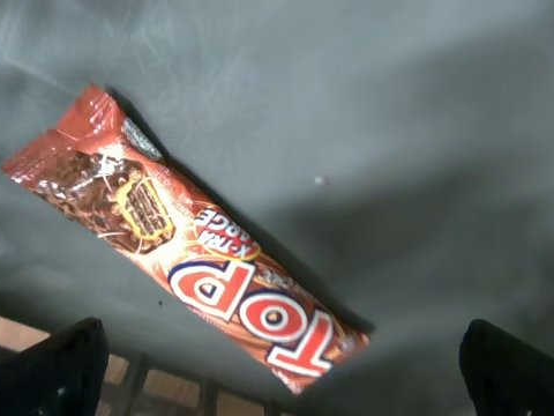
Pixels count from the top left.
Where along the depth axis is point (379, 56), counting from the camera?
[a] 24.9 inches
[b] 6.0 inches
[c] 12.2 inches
[b]
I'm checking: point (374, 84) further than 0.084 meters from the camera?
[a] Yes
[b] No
[a]
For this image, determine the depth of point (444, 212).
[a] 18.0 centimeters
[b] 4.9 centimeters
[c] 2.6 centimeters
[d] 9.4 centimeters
[a]
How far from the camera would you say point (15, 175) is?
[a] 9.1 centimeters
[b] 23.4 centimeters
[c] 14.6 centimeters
[c]
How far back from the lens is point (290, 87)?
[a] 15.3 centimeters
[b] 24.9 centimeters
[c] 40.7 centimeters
[a]
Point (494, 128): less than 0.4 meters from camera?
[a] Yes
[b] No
[a]
